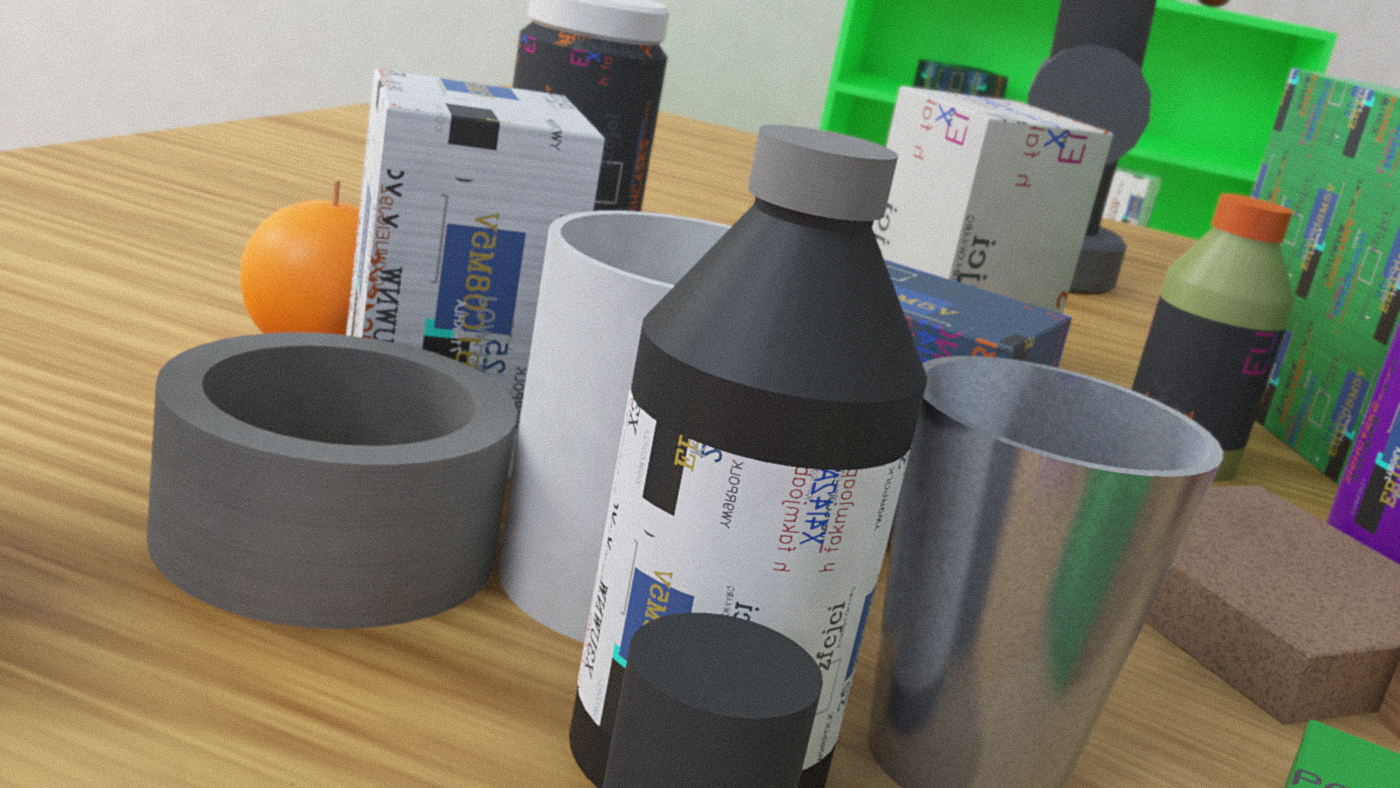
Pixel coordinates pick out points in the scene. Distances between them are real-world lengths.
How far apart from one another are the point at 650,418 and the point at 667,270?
144 millimetres

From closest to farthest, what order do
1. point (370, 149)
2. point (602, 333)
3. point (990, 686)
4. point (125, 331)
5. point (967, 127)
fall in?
point (990, 686), point (602, 333), point (370, 149), point (125, 331), point (967, 127)

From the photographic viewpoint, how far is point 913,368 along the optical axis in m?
0.302

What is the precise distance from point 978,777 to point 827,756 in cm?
3.8

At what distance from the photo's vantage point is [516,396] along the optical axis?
473mm

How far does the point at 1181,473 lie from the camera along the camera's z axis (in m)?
0.308

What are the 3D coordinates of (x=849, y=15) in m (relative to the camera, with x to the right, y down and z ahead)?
(0.241, -0.611, 2.284)

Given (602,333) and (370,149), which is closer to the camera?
(602,333)

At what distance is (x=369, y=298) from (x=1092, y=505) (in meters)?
0.243

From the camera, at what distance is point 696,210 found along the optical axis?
0.951m

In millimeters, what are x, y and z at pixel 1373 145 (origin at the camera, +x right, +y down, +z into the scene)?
(311, -115, 654)

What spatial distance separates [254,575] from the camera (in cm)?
36.8

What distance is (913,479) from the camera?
332 millimetres

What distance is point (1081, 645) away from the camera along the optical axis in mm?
322

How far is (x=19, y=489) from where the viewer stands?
0.415 metres

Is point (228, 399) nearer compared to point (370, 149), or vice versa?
point (228, 399)

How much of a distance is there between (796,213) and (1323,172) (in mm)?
495
